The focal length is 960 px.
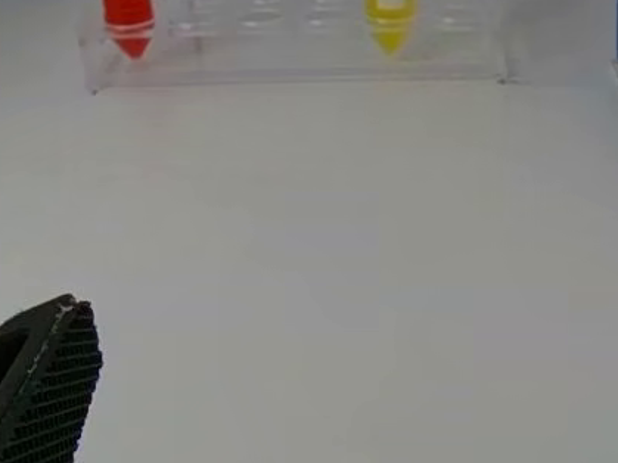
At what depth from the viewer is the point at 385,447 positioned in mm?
301

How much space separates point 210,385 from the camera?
13.17 inches

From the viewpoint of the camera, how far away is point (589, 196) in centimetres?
43.0

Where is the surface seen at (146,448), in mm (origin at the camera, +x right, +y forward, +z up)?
(-52, 310, -71)

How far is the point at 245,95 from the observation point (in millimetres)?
546

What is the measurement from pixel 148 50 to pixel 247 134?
106 mm

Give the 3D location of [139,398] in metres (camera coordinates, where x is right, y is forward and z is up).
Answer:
(-0.058, 0.331, -0.058)

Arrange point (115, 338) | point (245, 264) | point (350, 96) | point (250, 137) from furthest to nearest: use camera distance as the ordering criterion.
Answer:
point (350, 96) > point (250, 137) > point (245, 264) > point (115, 338)

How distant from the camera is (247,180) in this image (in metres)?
0.46

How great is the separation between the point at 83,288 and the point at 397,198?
143mm

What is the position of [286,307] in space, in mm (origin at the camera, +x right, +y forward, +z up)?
(-8, 372, -30)

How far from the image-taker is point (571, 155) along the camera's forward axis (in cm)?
46.5

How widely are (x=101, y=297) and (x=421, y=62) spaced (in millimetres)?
257

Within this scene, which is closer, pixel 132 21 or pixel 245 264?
pixel 245 264

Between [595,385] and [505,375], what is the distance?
0.03 metres

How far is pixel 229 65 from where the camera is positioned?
574 mm

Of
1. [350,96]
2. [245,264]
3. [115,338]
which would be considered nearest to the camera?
[115,338]

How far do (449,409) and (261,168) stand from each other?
0.19 m

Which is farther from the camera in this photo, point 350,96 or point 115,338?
point 350,96

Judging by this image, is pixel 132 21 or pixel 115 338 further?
pixel 132 21

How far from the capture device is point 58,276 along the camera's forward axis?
0.40 meters

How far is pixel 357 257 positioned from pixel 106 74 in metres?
0.24

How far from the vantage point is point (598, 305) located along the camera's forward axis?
35.9 centimetres
